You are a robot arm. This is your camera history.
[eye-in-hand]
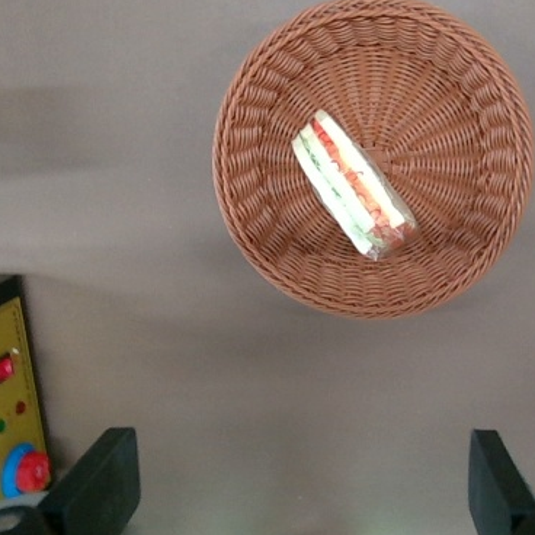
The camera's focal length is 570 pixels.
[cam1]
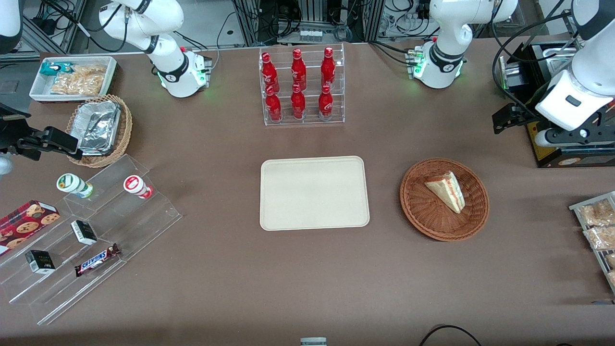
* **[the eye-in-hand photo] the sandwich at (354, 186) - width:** 2.1 inches
